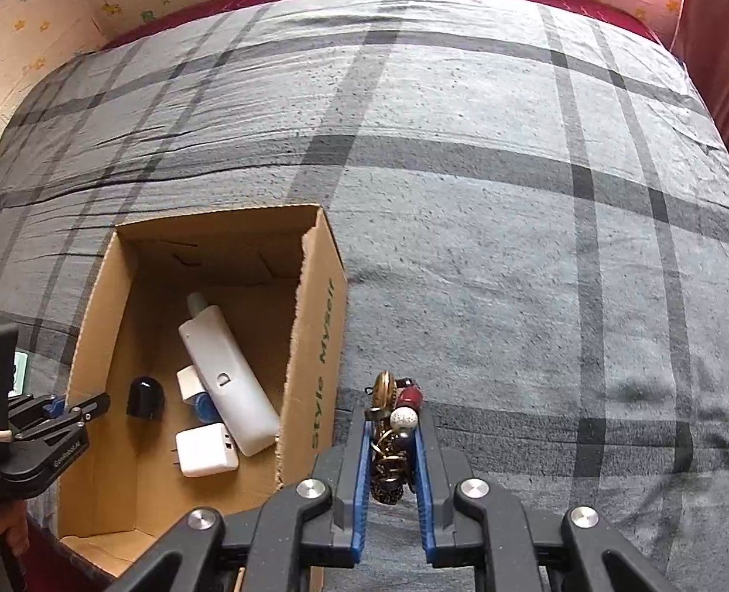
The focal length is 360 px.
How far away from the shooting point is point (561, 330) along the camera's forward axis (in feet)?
0.957

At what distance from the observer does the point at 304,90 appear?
1.554ft

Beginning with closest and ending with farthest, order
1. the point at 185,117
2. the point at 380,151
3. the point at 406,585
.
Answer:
the point at 406,585 → the point at 380,151 → the point at 185,117

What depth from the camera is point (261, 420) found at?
0.918 feet

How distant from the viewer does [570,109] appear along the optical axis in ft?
1.331

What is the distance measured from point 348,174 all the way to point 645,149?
0.421 metres

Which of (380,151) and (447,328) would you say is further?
(380,151)

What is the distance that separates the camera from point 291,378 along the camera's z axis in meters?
0.196

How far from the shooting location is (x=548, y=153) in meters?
0.375

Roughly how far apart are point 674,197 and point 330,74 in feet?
1.719

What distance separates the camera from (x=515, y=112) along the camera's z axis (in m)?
0.410

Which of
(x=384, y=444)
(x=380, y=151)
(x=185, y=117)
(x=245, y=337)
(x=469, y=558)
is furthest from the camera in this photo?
(x=185, y=117)

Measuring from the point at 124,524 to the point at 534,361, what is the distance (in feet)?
1.426

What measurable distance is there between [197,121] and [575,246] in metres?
0.571

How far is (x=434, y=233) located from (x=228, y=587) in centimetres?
33.5

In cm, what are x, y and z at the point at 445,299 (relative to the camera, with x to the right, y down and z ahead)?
(7.3, 0.3, 32.1)

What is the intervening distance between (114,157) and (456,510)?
0.717 metres

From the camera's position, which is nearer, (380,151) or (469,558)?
(469,558)

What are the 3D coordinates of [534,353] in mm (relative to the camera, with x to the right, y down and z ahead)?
(150, 49, 292)

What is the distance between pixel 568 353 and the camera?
0.928 feet

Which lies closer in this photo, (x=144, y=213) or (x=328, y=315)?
(x=328, y=315)

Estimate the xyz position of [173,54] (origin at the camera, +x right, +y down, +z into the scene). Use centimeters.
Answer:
(-44.9, -56.5, 61.0)

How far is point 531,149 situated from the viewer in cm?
38.0
